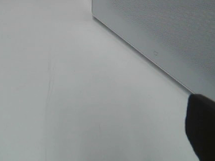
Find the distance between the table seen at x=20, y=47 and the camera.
471 millimetres
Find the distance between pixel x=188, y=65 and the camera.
397 millimetres
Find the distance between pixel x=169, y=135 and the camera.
385 millimetres
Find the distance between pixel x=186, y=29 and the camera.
360 millimetres
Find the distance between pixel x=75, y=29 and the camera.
508 millimetres
